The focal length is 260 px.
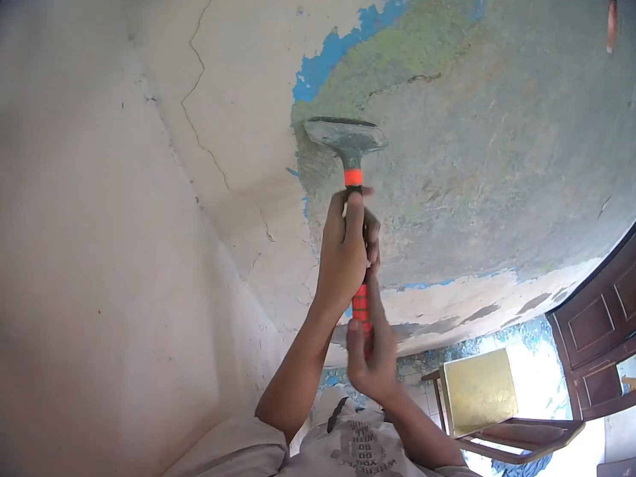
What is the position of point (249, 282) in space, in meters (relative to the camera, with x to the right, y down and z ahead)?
(-0.163, 0.104, 0.606)

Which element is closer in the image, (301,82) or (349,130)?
(301,82)

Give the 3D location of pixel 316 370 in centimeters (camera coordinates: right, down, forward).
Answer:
(-0.2, 17.4, 31.6)

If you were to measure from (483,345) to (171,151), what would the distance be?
6.329 ft

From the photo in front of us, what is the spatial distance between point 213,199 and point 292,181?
0.437ft

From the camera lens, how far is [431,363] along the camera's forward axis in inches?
55.33

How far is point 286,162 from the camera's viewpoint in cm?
35.9

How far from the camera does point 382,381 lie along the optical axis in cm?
28.7

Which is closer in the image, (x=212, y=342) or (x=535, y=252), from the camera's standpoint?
(x=212, y=342)

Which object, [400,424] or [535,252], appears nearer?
[400,424]

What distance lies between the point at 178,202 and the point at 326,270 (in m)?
0.235

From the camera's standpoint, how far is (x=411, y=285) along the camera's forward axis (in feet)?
2.243

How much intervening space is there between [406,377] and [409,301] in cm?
92.2

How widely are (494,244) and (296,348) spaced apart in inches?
22.51

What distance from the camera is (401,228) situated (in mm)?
491

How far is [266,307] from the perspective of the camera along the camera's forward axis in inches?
28.03

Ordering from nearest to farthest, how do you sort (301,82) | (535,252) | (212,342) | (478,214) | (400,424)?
(301,82), (400,424), (212,342), (478,214), (535,252)

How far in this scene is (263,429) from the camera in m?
0.282

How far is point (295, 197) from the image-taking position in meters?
0.413

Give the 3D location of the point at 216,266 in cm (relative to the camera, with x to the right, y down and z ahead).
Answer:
(-18.5, 4.9, 45.1)

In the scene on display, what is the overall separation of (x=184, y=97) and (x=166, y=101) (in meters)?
0.026

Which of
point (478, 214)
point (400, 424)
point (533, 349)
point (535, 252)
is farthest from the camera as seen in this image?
point (533, 349)

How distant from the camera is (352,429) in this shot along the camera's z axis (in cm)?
41.1
